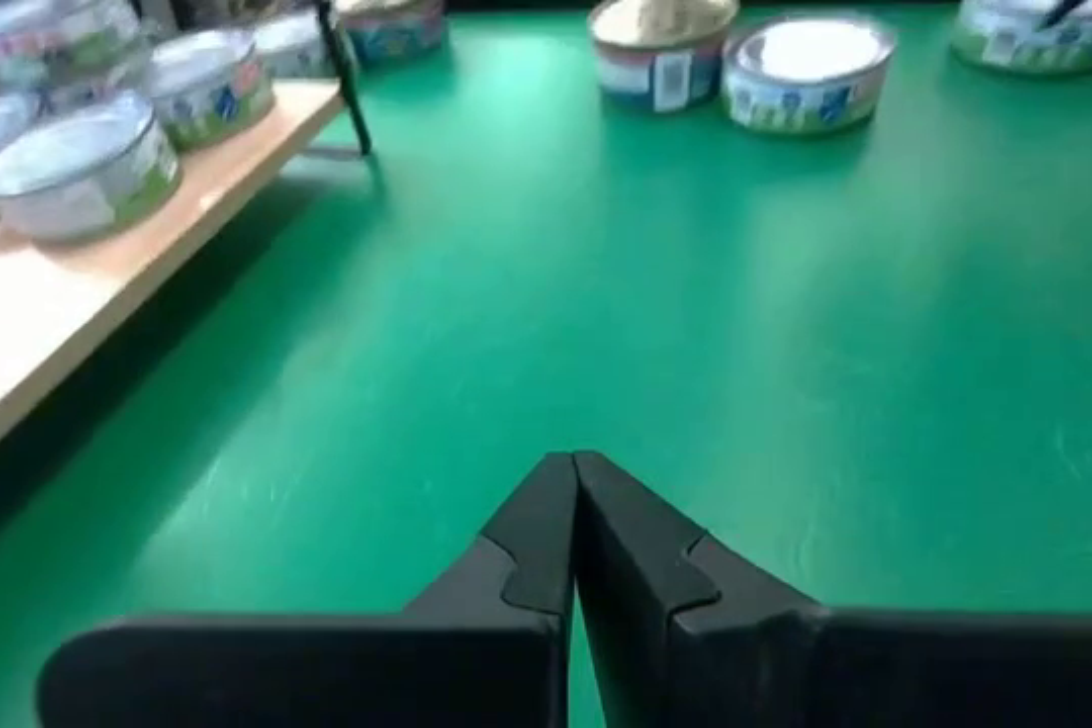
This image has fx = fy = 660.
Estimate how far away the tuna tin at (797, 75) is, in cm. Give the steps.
Real size ~ 7.9 cm
Endpoints: (724, 75), (884, 75)
Size in pixels = 884 - 724 = 160 px
Depth = focal length * real size / size in pixels = 660 * 7.9 / 160 = 32.6 cm
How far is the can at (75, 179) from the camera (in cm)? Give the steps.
Real size ~ 7.9 cm
Endpoints: (1, 217), (164, 135)
Size in pixels = sqrt((164 - 1)**2 + (217 - 135)**2) = 182 px
Depth = focal length * real size / size in pixels = 660 * 7.9 / 182 = 28.6 cm
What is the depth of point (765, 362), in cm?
25.0
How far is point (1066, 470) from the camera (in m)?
0.20
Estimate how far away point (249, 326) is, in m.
0.32
